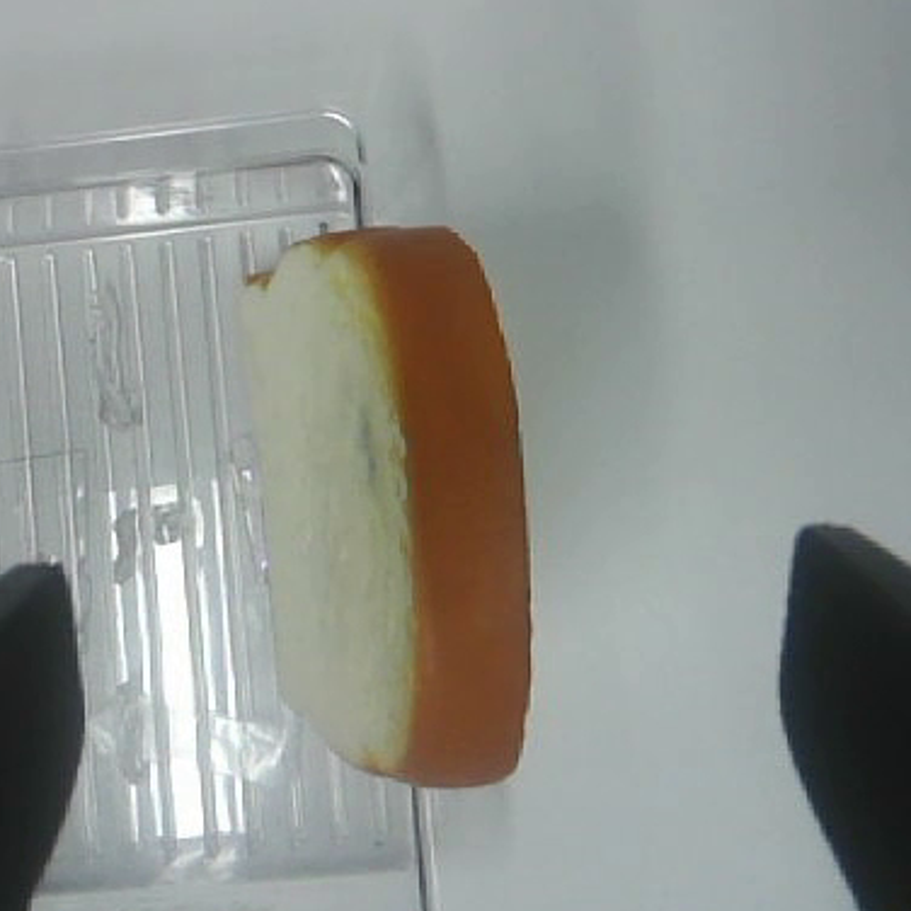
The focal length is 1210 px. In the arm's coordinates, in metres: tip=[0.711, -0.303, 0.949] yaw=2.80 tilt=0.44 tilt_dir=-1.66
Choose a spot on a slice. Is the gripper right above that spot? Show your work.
Slice: at (384, 391)
Spot straight below the gripper: (449, 550)
Error right in the image ≈ -0.011 m
Error up in the image ≈ 0.024 m
Image right, in the arm's axes = (cos(yaw), sin(yaw)) = (cos(2.80), sin(2.80)) = (-0.942, 0.335)
Image up, in the arm's axes = (-sin(yaw), cos(yaw)) = (-0.335, -0.942)
Move = error right · image right + error up · image up = -0.011 · (-0.942, 0.335) + 0.024 · (-0.335, -0.942) = (0.002, -0.026) m
Target = tip + move = (0.711, -0.303) + (0.002, -0.026) = (0.713, -0.329) m
Length of the move = √(0.002² + (-0.026)²) = 0.026 m
Lined up (within 0.02 m)? 0.026 ≥ 0.02, so no
